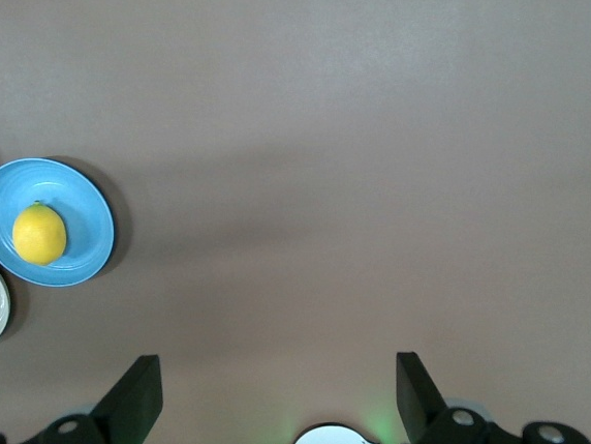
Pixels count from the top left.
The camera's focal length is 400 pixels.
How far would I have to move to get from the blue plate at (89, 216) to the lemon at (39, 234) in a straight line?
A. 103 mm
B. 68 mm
B.
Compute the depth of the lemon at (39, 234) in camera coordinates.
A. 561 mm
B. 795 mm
A.
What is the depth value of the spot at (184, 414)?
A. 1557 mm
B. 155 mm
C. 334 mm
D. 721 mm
D.
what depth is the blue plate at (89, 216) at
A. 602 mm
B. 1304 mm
A.
